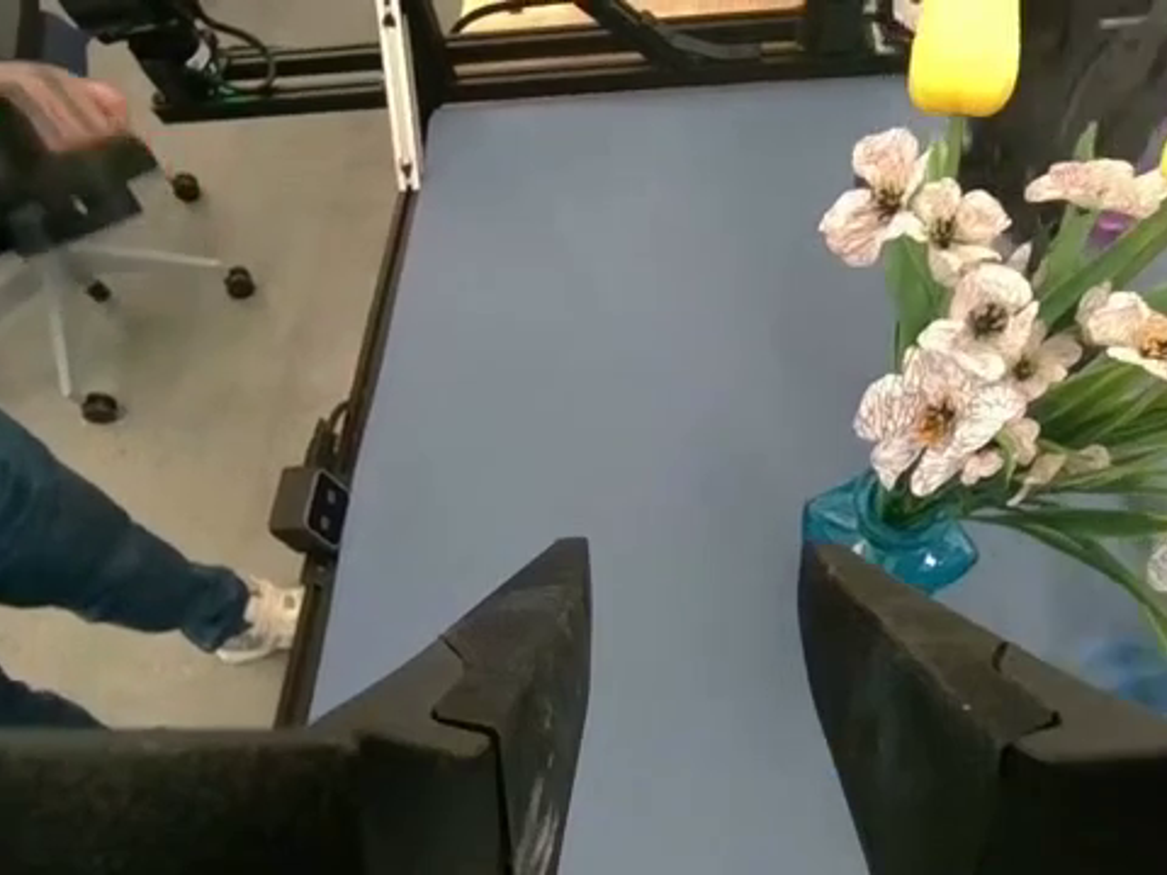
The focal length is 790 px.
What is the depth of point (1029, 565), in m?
0.476
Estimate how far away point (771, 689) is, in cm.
46.0
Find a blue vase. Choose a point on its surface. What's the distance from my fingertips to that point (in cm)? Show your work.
Where the fingertips would meet: at (698, 577), depth ≈ 10.9 cm
Blue vase: at (922, 555), depth ≈ 38.8 cm
Ahead = object depth − fingertip depth = 38.8 − 10.9 = 27.9 cm
Right of the fingertips ≈ 13.8 cm
Down from the fingertips ≈ 3.7 cm
Total distance = √(ahead² + right² + down²) = √(27.9² + 13.8² + 3.7²) = 31.3 cm
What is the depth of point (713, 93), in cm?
70.0
